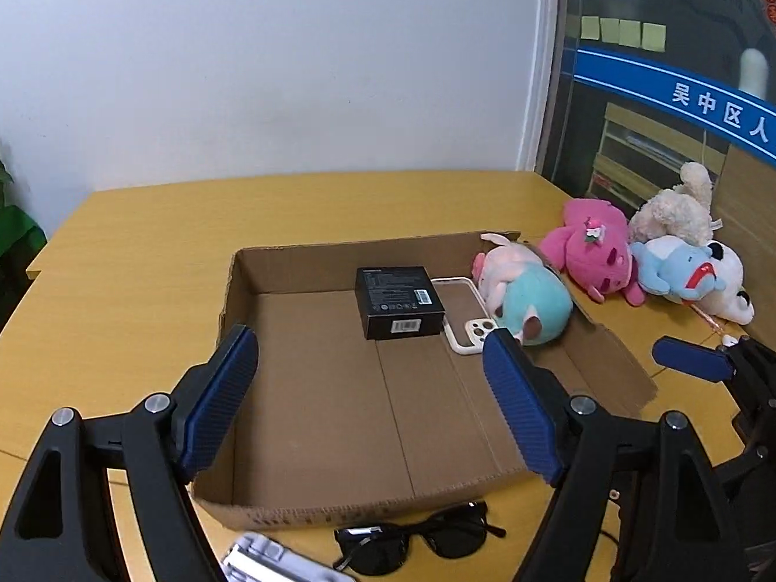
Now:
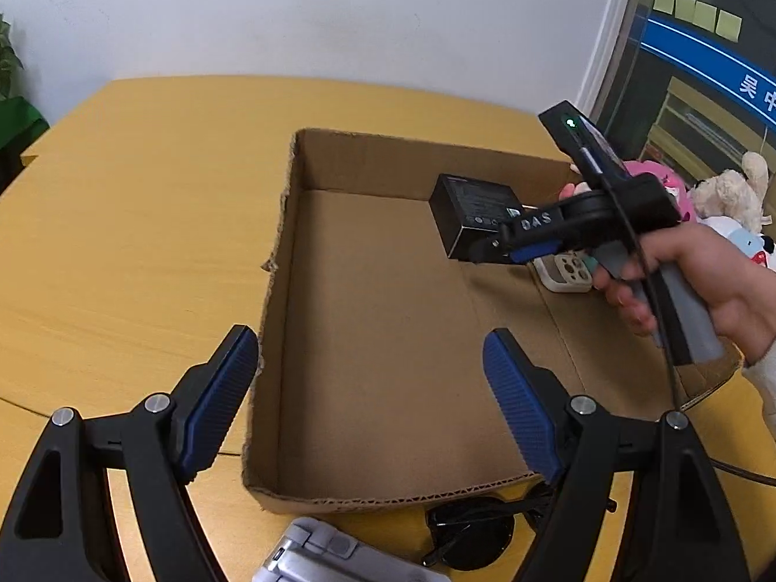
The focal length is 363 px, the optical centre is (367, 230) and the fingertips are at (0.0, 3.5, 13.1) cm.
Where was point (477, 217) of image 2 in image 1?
[384, 305]
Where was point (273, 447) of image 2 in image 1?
[228, 484]
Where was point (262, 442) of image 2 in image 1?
[218, 482]
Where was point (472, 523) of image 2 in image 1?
[369, 541]
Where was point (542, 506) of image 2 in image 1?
[434, 529]
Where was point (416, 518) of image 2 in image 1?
[331, 535]
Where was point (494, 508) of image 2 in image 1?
[388, 531]
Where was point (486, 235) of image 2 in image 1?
[393, 318]
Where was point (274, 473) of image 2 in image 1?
[226, 501]
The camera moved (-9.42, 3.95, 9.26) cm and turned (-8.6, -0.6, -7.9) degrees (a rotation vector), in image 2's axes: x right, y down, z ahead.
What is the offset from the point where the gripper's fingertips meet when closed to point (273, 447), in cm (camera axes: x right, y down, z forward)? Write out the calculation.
Match in image 1: (228, 484)
Lens distortion: too large to triangulate
Depth by eye ≈ 18.3 cm
Right of the camera ≈ -5.6 cm
Down from the camera ≈ 12.9 cm
Offset = (right, down, depth) - fingertips = (-5.6, 12.9, 18.3) - (0.0, 3.5, 13.1) = (-5.6, 9.4, 5.2) cm
Is that point where the fingertips would close? no
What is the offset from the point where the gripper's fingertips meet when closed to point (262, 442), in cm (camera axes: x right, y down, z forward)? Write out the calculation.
Match in image 1: (218, 482)
Lens distortion: too large to triangulate
Depth by eye ≈ 15.9 cm
Right of the camera ≈ -5.5 cm
Down from the camera ≈ 11.0 cm
Offset = (right, down, depth) - fingertips = (-5.5, 11.0, 15.9) - (0.0, 3.5, 13.1) = (-5.5, 7.5, 2.8) cm
Is that point where the fingertips would close? no
